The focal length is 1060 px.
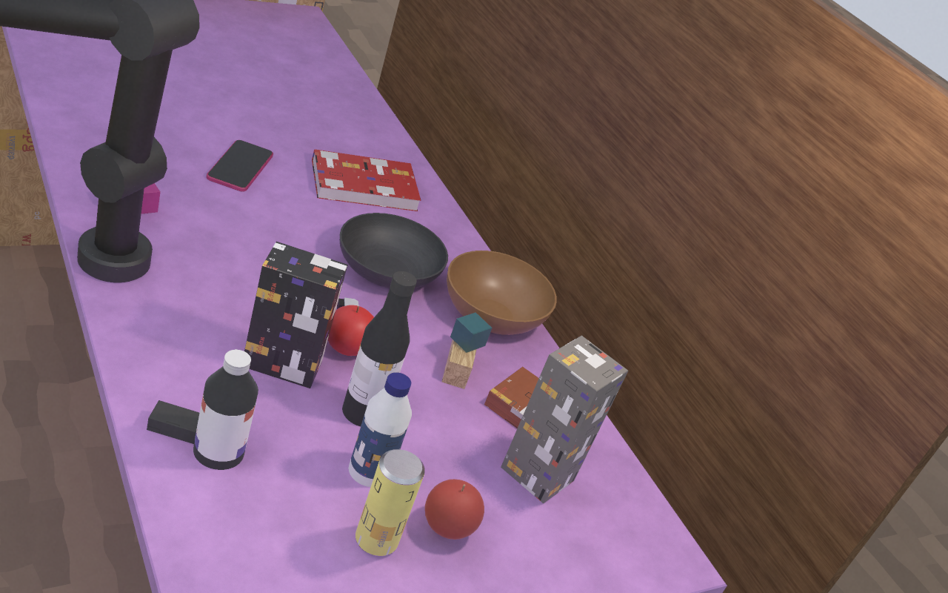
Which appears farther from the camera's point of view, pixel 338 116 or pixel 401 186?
pixel 338 116

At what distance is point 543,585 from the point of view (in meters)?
1.29

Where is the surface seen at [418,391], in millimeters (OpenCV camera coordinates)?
(-79, 134, 1503)

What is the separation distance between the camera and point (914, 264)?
1.35 metres

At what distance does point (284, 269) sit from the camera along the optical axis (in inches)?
52.98

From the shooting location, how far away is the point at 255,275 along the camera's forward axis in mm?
1606

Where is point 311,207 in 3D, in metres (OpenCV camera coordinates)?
(-0.276, -0.151, 1.795)

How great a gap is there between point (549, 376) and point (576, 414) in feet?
0.19

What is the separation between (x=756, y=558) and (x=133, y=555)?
3.648ft

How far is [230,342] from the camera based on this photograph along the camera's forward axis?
1.47 metres

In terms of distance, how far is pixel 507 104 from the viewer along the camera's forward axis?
7.112ft

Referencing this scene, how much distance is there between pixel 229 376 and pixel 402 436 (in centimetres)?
22.4

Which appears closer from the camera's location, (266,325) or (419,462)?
(419,462)

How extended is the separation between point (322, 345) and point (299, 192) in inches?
19.23

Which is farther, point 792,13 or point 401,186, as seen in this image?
point 401,186

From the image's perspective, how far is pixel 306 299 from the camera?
1.36 m

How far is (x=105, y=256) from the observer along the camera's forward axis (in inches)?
58.49
